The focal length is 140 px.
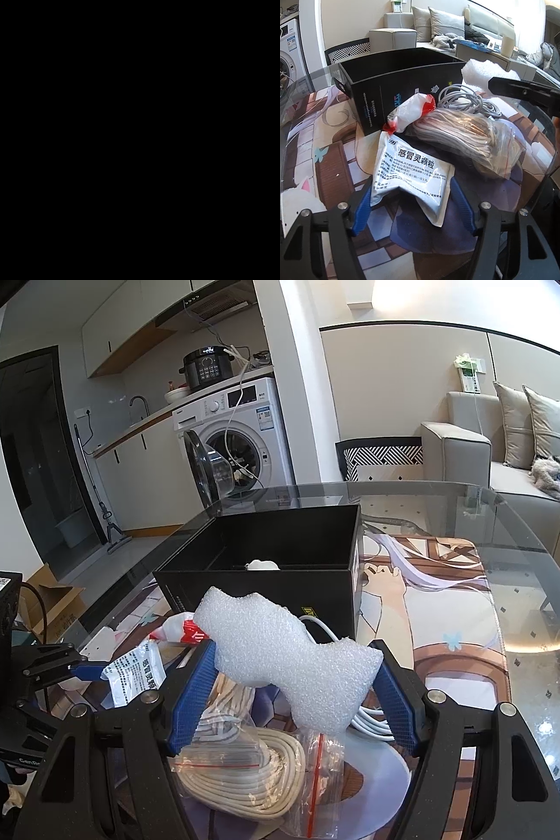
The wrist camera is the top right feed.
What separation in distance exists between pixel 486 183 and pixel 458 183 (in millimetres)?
59

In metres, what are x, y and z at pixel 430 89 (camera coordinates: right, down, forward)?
(0.015, -0.070, 0.182)

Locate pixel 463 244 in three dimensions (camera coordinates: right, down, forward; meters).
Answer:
(0.040, 0.092, 0.092)

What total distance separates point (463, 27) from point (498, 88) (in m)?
1.660

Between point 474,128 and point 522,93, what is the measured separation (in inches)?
2.45

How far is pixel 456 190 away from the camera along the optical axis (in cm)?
9.6

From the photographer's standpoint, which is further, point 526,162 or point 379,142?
point 526,162

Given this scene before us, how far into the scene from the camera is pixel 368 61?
7.96 inches

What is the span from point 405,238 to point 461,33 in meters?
1.739

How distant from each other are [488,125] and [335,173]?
0.173 metres

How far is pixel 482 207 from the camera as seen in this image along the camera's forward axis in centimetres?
7.1

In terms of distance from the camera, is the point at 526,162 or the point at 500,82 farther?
the point at 526,162

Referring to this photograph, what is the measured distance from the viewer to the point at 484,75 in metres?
0.118

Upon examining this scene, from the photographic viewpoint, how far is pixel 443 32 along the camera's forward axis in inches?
42.74

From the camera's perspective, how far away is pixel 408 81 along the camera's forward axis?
15.2 cm

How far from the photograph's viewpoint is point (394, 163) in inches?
4.56

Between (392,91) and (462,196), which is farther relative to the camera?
(392,91)

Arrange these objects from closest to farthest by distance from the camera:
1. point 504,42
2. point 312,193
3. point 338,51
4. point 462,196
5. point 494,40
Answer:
point 462,196 < point 312,193 < point 504,42 < point 494,40 < point 338,51

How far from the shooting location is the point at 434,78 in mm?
173

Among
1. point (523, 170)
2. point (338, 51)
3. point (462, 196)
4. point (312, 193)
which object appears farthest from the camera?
point (338, 51)

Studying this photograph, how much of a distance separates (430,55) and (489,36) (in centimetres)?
201.3

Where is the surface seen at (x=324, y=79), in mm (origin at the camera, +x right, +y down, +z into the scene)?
(-309, -199, 342)

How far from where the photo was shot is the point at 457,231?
0.101 m
